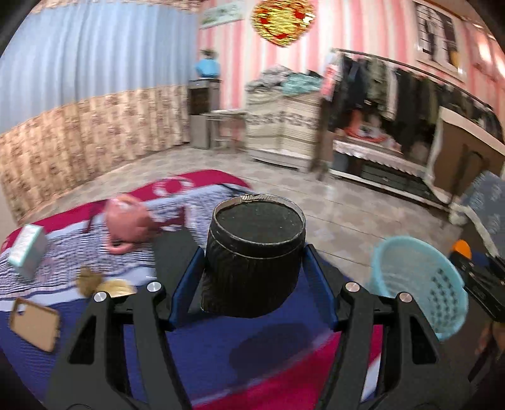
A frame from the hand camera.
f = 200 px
Q1. Suppose the photo fades out column by column, beginning on the right. Is the small cream bowl seen at (115, 287) gone before the middle of the picture?
A1. no

Q2. Sorting the image centre and the pink mug by x descending, which comes first, the centre or the object?
A2. the centre

